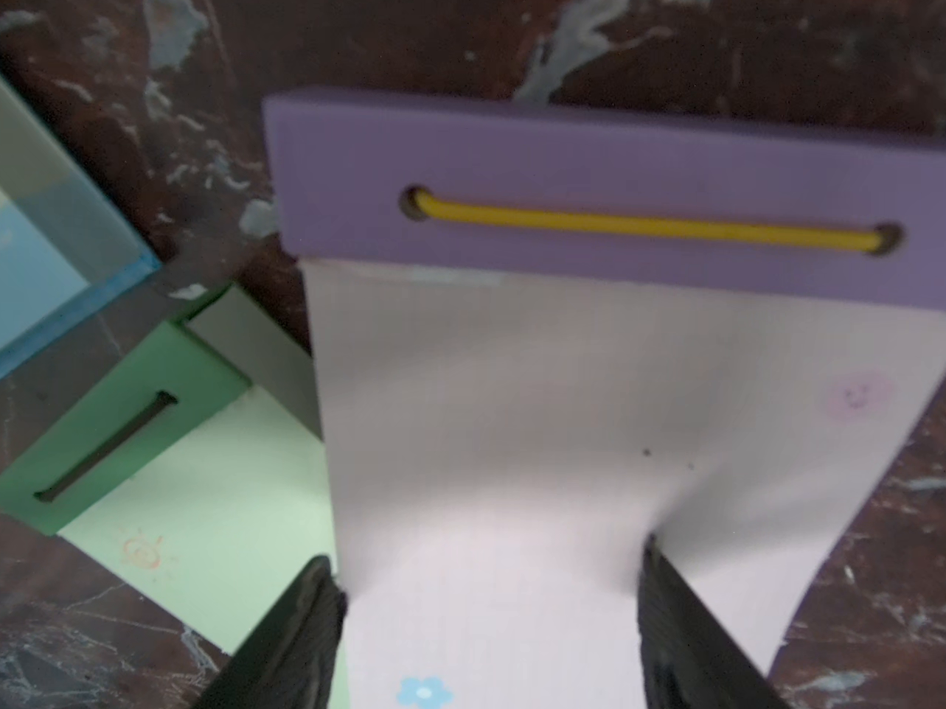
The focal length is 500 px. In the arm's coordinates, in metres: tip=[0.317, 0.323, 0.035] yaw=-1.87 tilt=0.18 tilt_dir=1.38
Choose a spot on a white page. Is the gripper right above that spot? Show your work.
White page: pixel (548, 416)
Where the gripper would land: (488, 574)
Error right in the picture: about 0.009 m
Error up in the picture: about 0.035 m
Picture right, in the arm's axes = (cos(yaw), sin(yaw)) = (cos(-1.87), sin(-1.87)) = (-0.295, -0.956)
Picture up, in the arm's axes = (-sin(yaw), cos(yaw)) = (0.956, -0.295)
Move = error right * picture right + error up * picture up = 0.009 * (-0.295, -0.956) + 0.035 * (0.956, -0.295) = (0.031, -0.019) m
Target = tip + move = (0.317, 0.323) + (0.031, -0.019) = (0.348, 0.304) m
Distance to move = sqrt(0.031^2 + (-0.019)^2) = 0.036 m
Lined up (within 0.02 m)? 0.036 >= 0.02, so no
